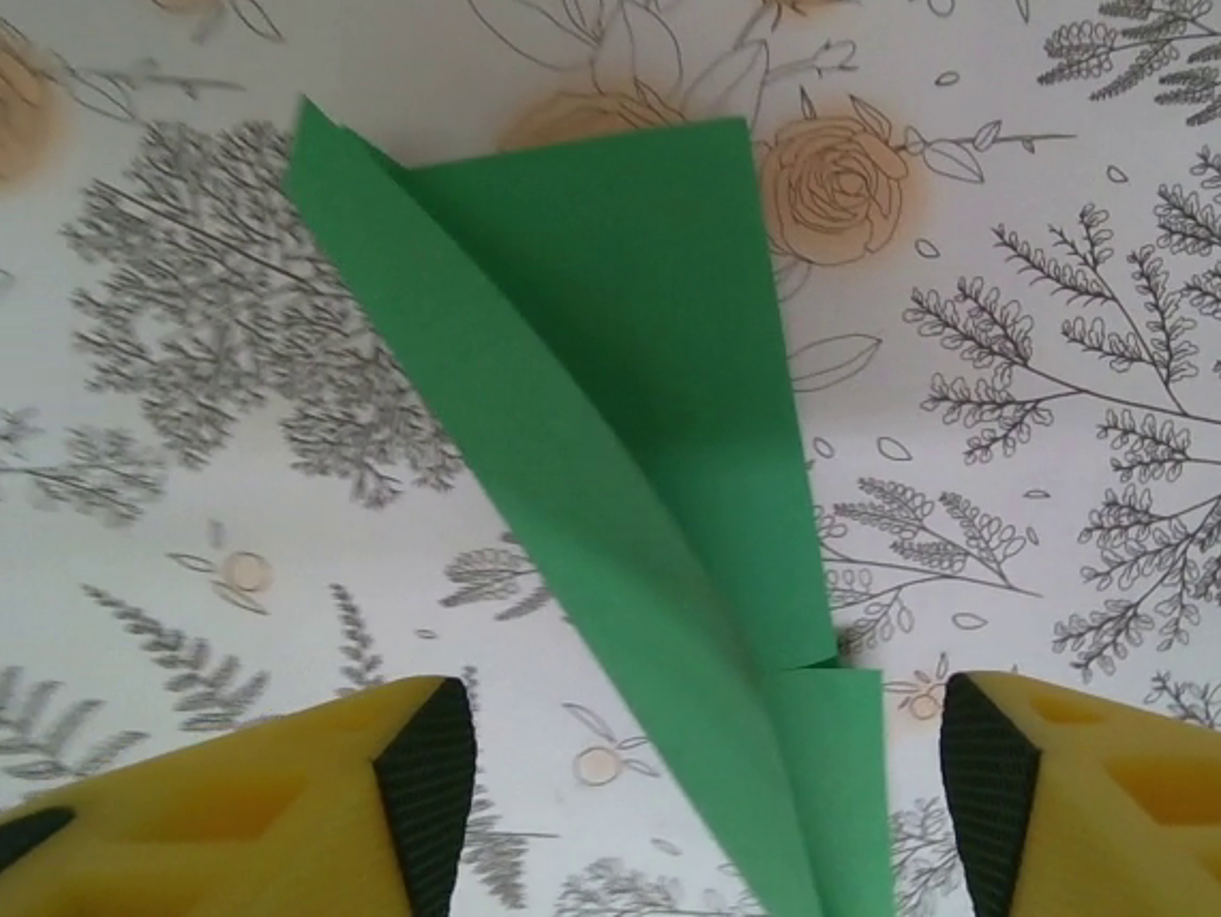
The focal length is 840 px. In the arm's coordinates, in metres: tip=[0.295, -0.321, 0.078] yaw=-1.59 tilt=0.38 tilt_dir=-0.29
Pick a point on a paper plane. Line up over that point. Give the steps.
Paper plane: at (641, 425)
Going straight down, the gripper lands at: (670, 562)
Error right in the picture ~ -0.005 m
Error up in the picture ~ 0.025 m
Picture right, in the arm's axes = (cos(yaw), sin(yaw)) = (cos(-1.59), sin(-1.59)) = (-0.019, -1.000)
Picture up, in the arm's axes = (-sin(yaw), cos(yaw)) = (1.000, -0.019)
Move = error right * picture right + error up * picture up = -0.005 * (-0.019, -1.000) + 0.025 * (1.000, -0.019) = (0.025, 0.005) m
New position = tip + move = (0.295, -0.321) + (0.025, 0.005) = (0.320, -0.316) m
Distance to move = sqrt(0.025**2 + 0.005**2) = 0.025 m
Lined up before moving (within 0.02 m)? 0.025 >= 0.02, so no
